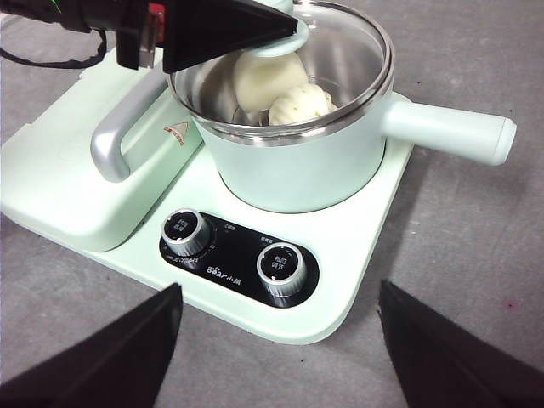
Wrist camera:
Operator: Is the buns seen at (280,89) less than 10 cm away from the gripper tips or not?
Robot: Nope
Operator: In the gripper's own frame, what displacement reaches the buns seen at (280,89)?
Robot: Right: 0.1 cm, up: 4.5 cm and forward: 22.4 cm
